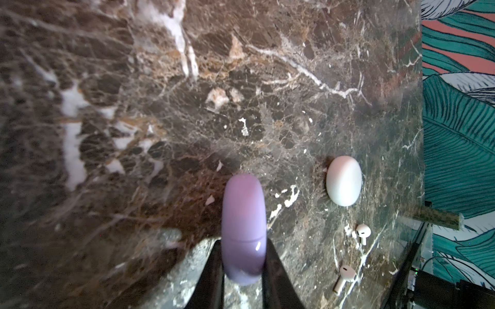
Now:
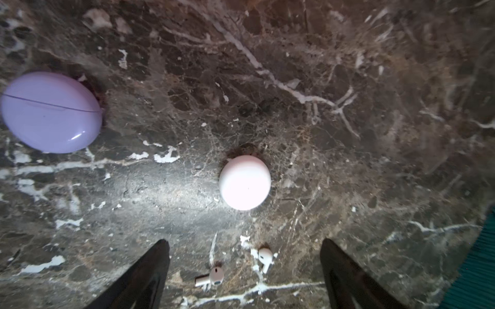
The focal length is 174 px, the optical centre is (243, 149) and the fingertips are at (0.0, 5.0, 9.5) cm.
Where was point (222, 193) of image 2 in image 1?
[337, 200]
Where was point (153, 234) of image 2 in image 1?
[301, 277]
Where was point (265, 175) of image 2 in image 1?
[358, 165]
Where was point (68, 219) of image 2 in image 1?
out of view
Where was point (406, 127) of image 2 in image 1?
[385, 85]
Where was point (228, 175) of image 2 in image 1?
[339, 181]
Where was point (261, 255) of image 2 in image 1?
[362, 231]
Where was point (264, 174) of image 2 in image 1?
[357, 165]
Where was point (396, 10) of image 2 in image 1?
[363, 10]
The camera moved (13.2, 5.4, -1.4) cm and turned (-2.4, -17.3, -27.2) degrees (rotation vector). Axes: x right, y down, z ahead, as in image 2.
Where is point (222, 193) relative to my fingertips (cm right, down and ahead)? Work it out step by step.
In image 1: (337, 200)
Lens distortion: small
Without the rotation = (337, 200) rotated by (2.4, 17.3, 27.2) degrees = (372, 261)
Parallax in x = 372 − 222 = 150 px
Pixels from centre = 372 − 243 = 129 px
Depth = (focal length × move right − pixels from centre × move ahead) / parallax = (174 × 13.2 − 129 × (-1.4)) / 150 = (2296.8 − (-180.6)) / 150 = 2477.4 / 150 = 16.5 cm
Right of the camera ≈ -2.0 cm
Down from the camera ≈ 3.9 cm
Offset = (right, down, depth) − fingertips = (-2.0, 3.9, 16.5) − (0.0, 5.0, 9.5) = (-2.0, -1.1, 7.0) cm
Is that point where the fingertips would close? no
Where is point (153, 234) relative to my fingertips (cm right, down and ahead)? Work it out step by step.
In image 1: (301, 277)
Lens distortion: small
Without the rotation = (301, 277) rotated by (2.4, 17.3, 27.2) degrees = (289, 303)
Parallax in x = 289 − 153 = 136 px
Pixels from centre = 289 − 243 = 46 px
Depth = (focal length × move right − pixels from centre × move ahead) / parallax = (174 × 13.2 − 46 × (-1.4)) / 136 = (2296.8 − (-64.4)) / 136 = 2361.2 / 136 = 17.4 cm
Right of the camera ≈ -9.0 cm
Down from the camera ≈ 7.9 cm
Offset = (right, down, depth) − fingertips = (-9.0, 7.9, 17.4) − (0.0, 5.0, 9.5) = (-9.0, 2.9, 7.9) cm
Is that point where the fingertips would close? no
